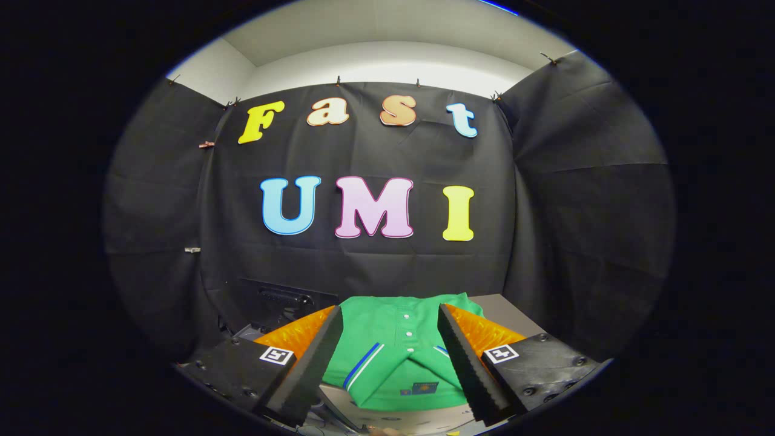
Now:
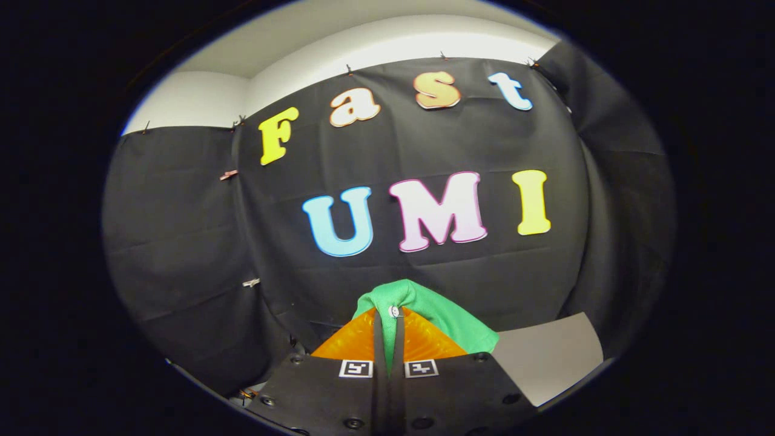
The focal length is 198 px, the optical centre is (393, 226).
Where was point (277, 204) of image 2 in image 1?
[239, 178]
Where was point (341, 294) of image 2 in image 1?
[275, 273]
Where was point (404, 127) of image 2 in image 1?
[363, 135]
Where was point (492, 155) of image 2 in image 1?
[430, 169]
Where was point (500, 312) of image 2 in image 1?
hidden
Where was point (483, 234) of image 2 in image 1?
[410, 233]
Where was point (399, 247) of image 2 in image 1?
[335, 232]
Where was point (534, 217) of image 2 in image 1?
[459, 226]
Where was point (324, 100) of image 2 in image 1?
[309, 101]
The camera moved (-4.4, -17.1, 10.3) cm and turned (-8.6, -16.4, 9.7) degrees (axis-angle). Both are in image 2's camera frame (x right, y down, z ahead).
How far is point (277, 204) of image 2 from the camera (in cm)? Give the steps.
Same point in image 1: (239, 178)
Lens distortion: too large to triangulate
Depth ≈ 86.9 cm
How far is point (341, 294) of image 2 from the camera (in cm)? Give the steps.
Same point in image 1: (275, 273)
Lens distortion: too large to triangulate
Depth ≈ 88.8 cm
